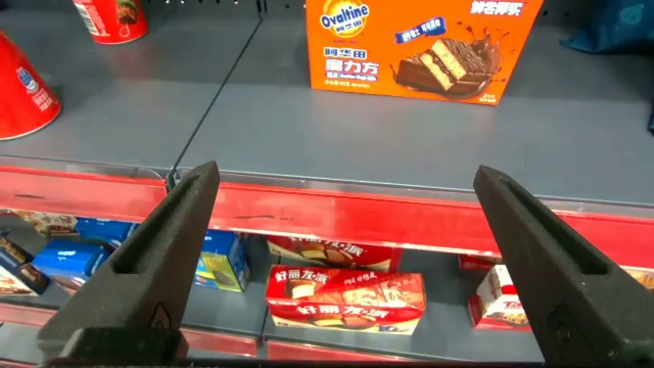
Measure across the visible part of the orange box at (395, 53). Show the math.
Physical size ≈ 17.1 cm
Edges: (309, 53), (519, 53)
Size in pixels = 519 − 309 = 210 px
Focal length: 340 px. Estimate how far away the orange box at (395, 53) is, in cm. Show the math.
Distance from the camera = focal length × physical size / size in pixels = 340 × 17.1 / 210 = 27.7 cm
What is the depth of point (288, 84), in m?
0.333
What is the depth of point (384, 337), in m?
0.539
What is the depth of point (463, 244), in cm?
24.1
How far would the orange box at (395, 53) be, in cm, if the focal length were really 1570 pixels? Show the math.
Distance from the camera = focal length × physical size / size in pixels = 1570 × 17.1 / 210 = 127.8 cm
